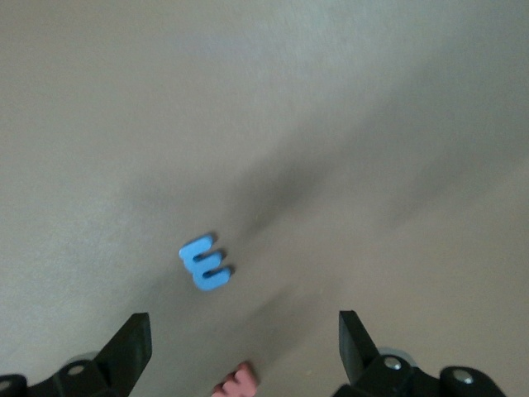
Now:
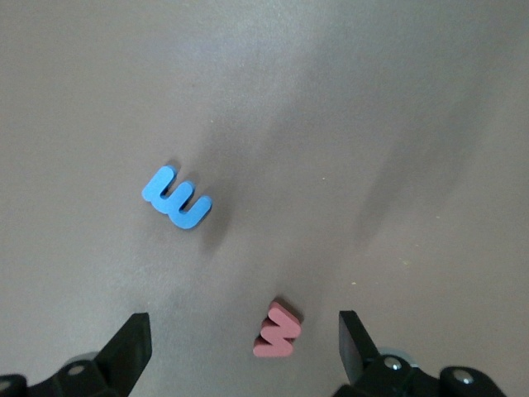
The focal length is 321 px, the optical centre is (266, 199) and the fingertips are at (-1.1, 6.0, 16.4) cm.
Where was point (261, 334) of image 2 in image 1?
[223, 386]
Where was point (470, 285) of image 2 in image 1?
out of view
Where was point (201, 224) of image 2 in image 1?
[216, 289]
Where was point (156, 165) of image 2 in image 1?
[198, 231]
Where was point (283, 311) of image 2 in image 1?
[246, 373]
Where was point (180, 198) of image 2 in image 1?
[208, 266]
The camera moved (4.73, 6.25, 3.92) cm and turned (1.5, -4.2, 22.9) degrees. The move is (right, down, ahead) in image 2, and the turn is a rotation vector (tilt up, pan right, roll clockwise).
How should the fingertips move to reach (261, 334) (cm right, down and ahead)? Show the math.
Same point in image 1: (223, 386)
Lens distortion: small
With the camera's turn undone = (223, 386) rotated by (-1.5, 4.2, -22.9) degrees = (325, 395)
Parallax in x = 325 - 261 = 64 px
Pixels from centre = 325 - 266 = 59 px
Depth = (focal length * move right - pixels from centre * move ahead) / parallax = (321 * 4.73 - 59 * 3.92) / 64 = (1518.33 - 231.28) / 64 = 1287.05 / 64 = 20.1 cm
Right of the camera = (x - centre x) * depth / focal length = (261 - 266) * 20.1 / 321 = -0.3 cm
Down from the camera = (y - centre y) * depth / focal length = (334 - 199) * 20.1 / 321 = 8.5 cm
Offset = (right, down, depth) - fingertips = (-0.3, 8.5, 20.1) - (-1.1, 6.0, 16.4) = (0.8, 2.5, 3.7) cm
Would closing now pinch that exact spot? no
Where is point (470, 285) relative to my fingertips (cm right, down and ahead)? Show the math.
Same point in image 1: out of view, so can't triangulate
Estimated depth ≈ 20.9 cm
Right of the camera ≈ 13.5 cm
Down from the camera ≈ 5.7 cm
Offset = (right, down, depth) - fingertips = (13.5, 5.7, 20.9) - (-1.1, 6.0, 16.4) = (14.6, -0.3, 4.5) cm
Would closing now pinch that exact spot? no
